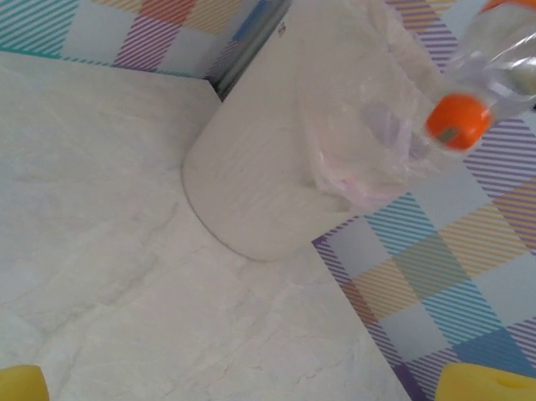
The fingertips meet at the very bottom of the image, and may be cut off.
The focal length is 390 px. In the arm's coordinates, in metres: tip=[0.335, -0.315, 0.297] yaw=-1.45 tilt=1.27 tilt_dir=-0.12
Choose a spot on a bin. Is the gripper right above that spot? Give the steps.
Bin: at (264, 168)
Going straight down, the gripper lands: below the image
Error right in the image ~ 0.136 m
Error up in the image ~ 0.320 m
Image right, in the arm's axes = (cos(yaw), sin(yaw)) = (cos(-1.45), sin(-1.45)) = (0.121, -0.993)
Image up, in the arm's axes = (-sin(yaw), cos(yaw)) = (0.993, 0.121)
Move = error right * image right + error up * image up = 0.136 * (0.121, -0.993) + 0.320 * (0.993, 0.121) = (0.334, -0.096) m
New position = tip + move = (0.335, -0.315) + (0.334, -0.096) = (0.669, -0.411) m
Length of the move = sqrt(0.334**2 + (-0.096)**2) = 0.348 m
Lined up (within 0.02 m)? 0.348 >= 0.02, so no
